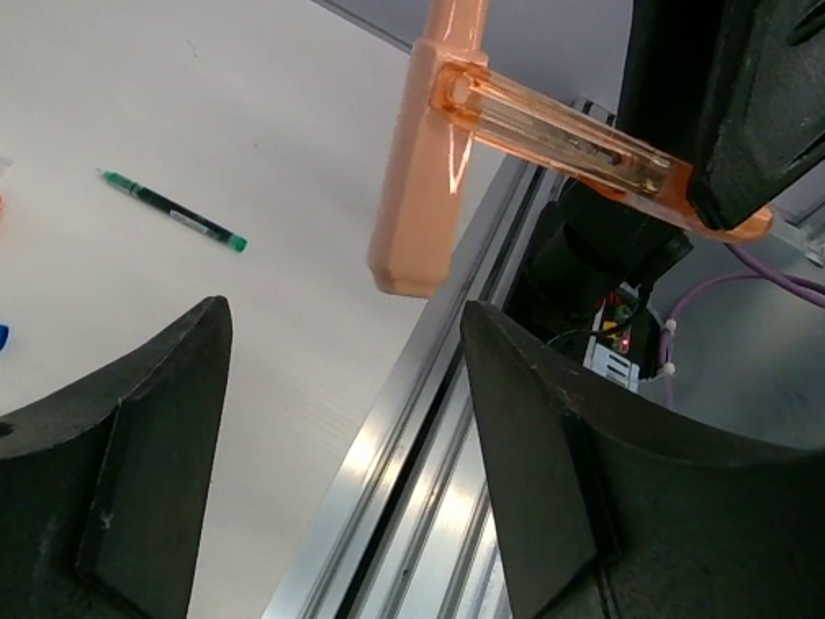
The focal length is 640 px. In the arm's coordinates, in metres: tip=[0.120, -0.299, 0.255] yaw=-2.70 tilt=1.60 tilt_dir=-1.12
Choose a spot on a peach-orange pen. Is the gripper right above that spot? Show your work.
Peach-orange pen: pixel (411, 248)
Where the gripper would land: (352, 321)
Error right in the picture ~ 0.000 m
Error up in the picture ~ -0.009 m, after correcting for the viewing angle (in raw pixels, the point is above the landing spot)
Picture right, in the arm's axes = (cos(yaw), sin(yaw)) = (cos(-2.70), sin(-2.70)) = (-0.904, -0.427)
Picture up, in the arm's axes = (-sin(yaw), cos(yaw)) = (0.427, -0.904)
Move = error right * picture right + error up * picture up = 0.000 * (-0.904, -0.427) + (-0.009) * (0.427, -0.904) = (-0.004, 0.008) m
New position = tip + move = (0.120, -0.299) + (-0.004, 0.008) = (0.116, -0.291) m
Distance to move = sqrt((-0.004)**2 + 0.008**2) = 0.009 m
Lined up (within 0.02 m)? 0.009 < 0.02, so yes
